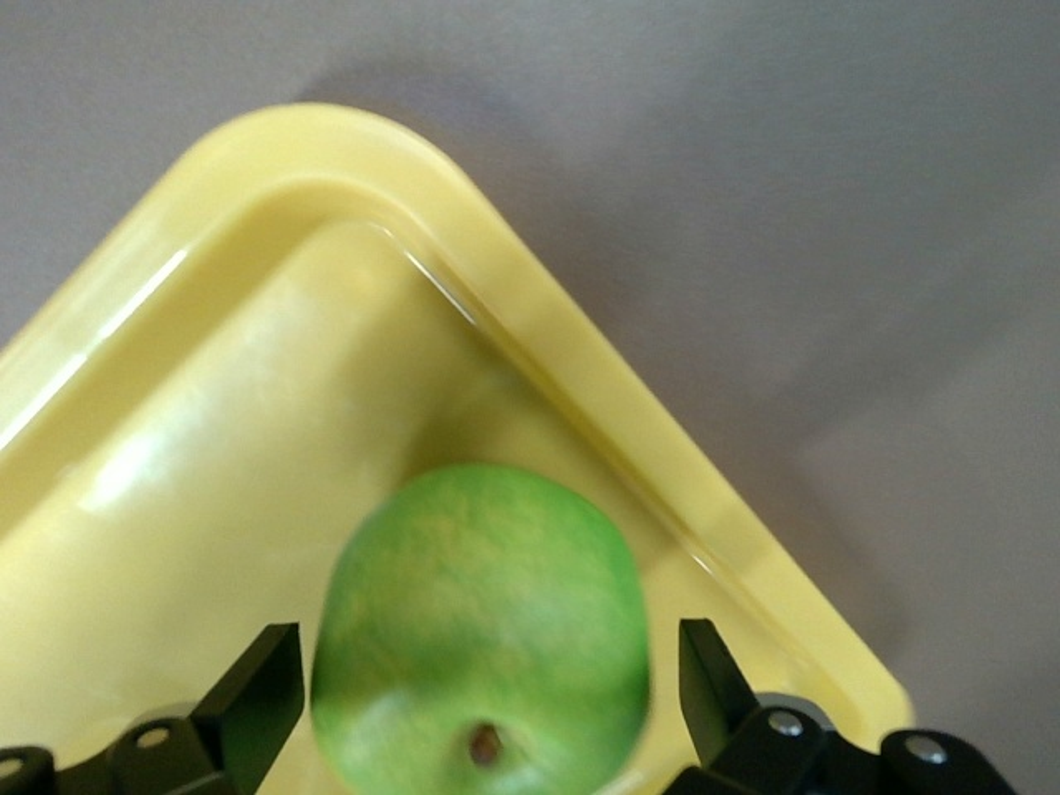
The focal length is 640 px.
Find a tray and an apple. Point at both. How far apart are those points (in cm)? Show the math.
Tray: pixel (249, 383), depth ~ 16.0 cm
Apple: pixel (482, 630), depth ~ 12.2 cm
Offset in the image plane ~ 7.8 cm
Depth offset = 16.0 - 12.2 = 3.8 cm
Total distance = sqrt(offset in the image plane**2 + depth offset**2) = sqrt(7.8**2 + 3.8**2) = 8.7 cm
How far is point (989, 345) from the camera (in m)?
0.180
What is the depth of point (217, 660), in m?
0.198
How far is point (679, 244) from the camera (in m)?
0.161
